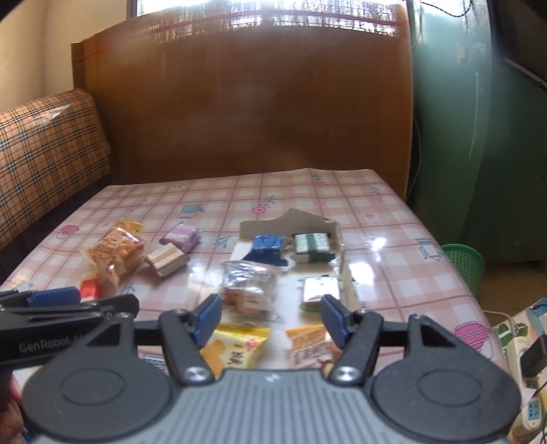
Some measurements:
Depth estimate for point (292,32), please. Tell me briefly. Its depth is about 81.4 centimetres.
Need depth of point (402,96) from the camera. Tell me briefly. That's 90.7 centimetres.
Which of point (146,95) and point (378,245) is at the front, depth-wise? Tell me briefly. Looks like point (378,245).
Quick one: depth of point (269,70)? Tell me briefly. It's about 91.0 centimetres away.
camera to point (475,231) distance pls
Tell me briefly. Maybe 69.7 centimetres.
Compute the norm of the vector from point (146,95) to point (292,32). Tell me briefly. Roughly 71.7 centimetres in a straight line.
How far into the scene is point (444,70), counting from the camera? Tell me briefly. Somewhere near 64.1 centimetres.
